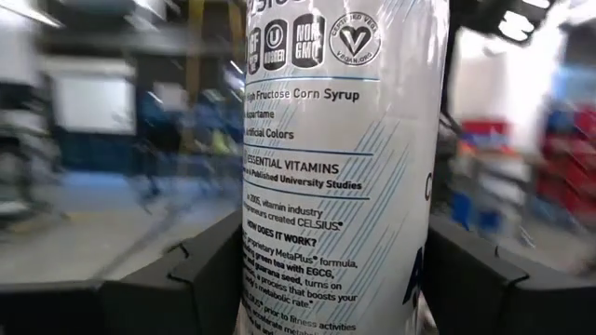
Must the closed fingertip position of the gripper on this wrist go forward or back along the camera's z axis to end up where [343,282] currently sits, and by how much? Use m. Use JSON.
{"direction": "back", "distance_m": 0.032}

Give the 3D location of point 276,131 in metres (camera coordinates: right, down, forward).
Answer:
(-0.006, -0.010, 0.078)

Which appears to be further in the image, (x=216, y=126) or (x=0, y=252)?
(x=216, y=126)

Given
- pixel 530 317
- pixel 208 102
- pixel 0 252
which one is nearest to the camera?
pixel 530 317

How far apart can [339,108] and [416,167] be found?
0.088 ft

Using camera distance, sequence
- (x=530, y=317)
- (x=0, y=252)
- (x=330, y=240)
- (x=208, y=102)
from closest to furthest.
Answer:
(x=530, y=317) < (x=330, y=240) < (x=0, y=252) < (x=208, y=102)

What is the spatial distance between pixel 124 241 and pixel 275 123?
3090mm

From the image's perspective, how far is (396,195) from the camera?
78 millimetres

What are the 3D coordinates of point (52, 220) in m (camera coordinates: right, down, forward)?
(-2.503, 0.506, 3.006)

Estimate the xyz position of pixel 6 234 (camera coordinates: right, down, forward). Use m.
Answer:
(-2.594, 0.566, 2.637)

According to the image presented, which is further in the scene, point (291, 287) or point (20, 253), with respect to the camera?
point (20, 253)

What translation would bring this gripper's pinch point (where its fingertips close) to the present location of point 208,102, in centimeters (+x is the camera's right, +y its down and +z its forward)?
(-119.0, -87.9, 373.3)

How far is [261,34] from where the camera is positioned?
7.9cm

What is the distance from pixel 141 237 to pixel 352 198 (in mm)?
3116

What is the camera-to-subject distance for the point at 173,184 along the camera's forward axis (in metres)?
3.948

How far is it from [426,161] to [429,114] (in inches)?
0.50

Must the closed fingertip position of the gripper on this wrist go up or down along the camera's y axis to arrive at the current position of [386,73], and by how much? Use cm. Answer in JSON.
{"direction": "up", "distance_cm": 4.3}

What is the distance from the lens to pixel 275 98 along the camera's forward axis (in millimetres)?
77

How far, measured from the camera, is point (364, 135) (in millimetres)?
74

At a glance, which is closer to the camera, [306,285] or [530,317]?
[530,317]

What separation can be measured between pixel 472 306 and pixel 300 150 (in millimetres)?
55

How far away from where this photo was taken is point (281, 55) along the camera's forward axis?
7.5 cm

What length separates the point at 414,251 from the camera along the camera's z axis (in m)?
0.083

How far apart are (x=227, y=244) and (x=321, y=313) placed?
0.030 m

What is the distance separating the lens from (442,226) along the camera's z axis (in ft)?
0.288

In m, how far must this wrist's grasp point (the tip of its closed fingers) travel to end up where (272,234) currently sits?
0.035

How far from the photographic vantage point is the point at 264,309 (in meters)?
0.081
